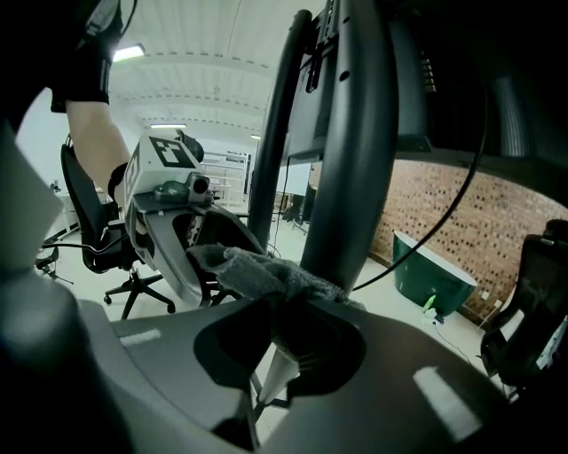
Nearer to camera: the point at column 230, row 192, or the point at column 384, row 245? the point at column 384, row 245
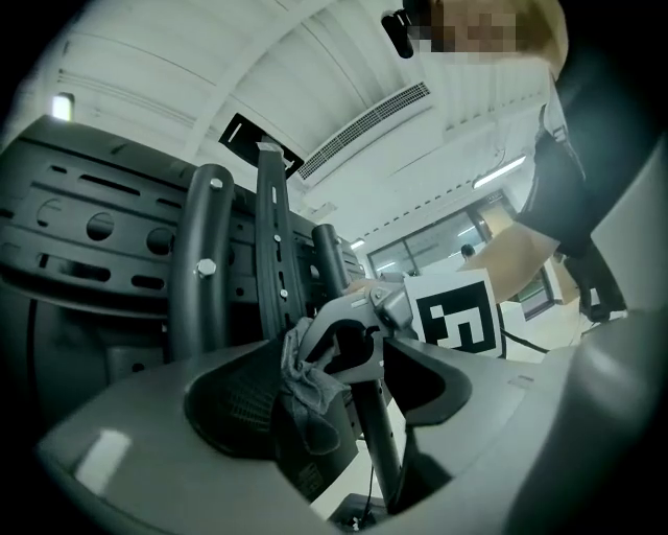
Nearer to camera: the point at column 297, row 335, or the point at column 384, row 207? the point at column 297, row 335
